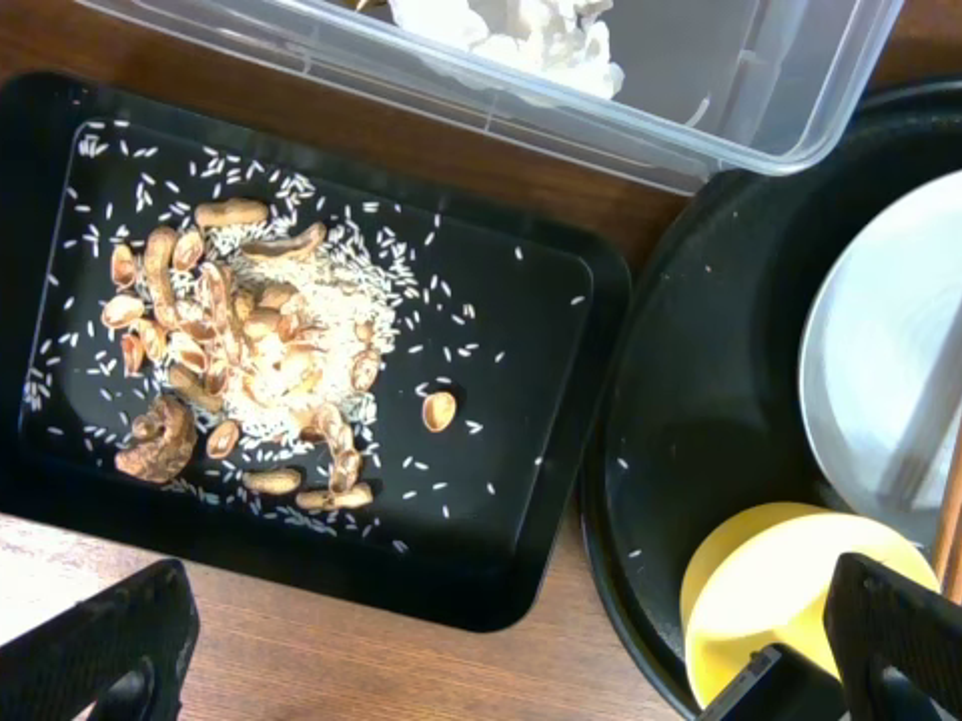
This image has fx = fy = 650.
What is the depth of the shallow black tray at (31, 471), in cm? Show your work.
Actual size: about 19.4 cm
Edges: (215, 564), (320, 152)
Size in pixels = sqrt((320 - 215)^2 + (564 - 152)^2) = 425 px
Distance from the camera = focal length * actual size / size in pixels = 650 * 19.4 / 425 = 29.7 cm
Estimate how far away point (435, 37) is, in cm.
23.1
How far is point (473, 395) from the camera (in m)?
0.320
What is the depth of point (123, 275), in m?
0.302
